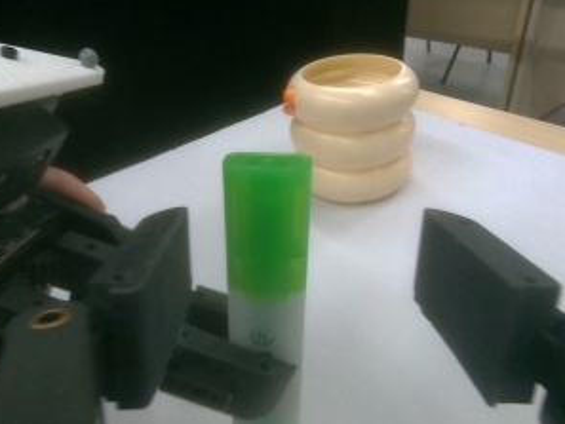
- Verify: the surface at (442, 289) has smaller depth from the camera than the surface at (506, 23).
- Yes
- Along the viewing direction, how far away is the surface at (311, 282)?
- Roughly 28 cm from the viewpoint.
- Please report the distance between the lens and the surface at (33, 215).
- It's about 14 cm away.
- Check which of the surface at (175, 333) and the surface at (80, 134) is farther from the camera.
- The surface at (80, 134), by depth.
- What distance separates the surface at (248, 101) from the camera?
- About 53 cm.
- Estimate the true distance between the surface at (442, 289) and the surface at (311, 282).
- The distance is about 19 cm.
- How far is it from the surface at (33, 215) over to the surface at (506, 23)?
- Approximately 197 cm.
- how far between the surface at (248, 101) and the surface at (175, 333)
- The distance is about 47 cm.
